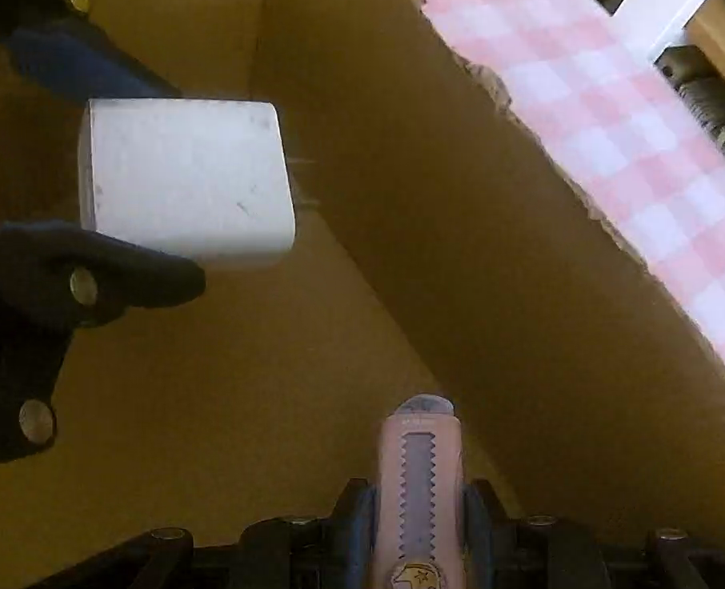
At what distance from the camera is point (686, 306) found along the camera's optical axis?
26.4 cm

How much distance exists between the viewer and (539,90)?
0.306 m

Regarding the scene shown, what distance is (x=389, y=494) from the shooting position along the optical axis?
134mm

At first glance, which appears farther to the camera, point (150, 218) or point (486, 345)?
point (486, 345)

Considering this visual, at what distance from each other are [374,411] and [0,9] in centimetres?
17.1

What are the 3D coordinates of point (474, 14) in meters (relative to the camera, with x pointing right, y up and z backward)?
(0.063, 0.167, -0.324)

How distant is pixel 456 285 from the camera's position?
17.4cm

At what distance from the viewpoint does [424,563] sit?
122 mm

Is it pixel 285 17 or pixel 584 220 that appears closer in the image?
pixel 584 220

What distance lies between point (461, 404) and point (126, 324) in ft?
0.407

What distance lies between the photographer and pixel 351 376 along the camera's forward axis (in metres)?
0.213

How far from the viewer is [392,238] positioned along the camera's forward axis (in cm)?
19.5

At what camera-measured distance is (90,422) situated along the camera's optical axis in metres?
0.189

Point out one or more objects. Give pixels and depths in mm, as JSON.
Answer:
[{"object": "charger", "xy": [188, 181], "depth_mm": 140}, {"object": "pink utility knife", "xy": [420, 533], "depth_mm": 127}, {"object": "box", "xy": [516, 269], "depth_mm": 146}]

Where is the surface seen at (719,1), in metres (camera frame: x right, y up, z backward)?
(0.255, 0.226, -0.347)

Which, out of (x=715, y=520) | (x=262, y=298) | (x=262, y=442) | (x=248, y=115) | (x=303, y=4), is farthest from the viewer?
(x=262, y=298)

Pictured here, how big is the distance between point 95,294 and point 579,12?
0.367m

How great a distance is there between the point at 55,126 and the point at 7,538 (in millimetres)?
144
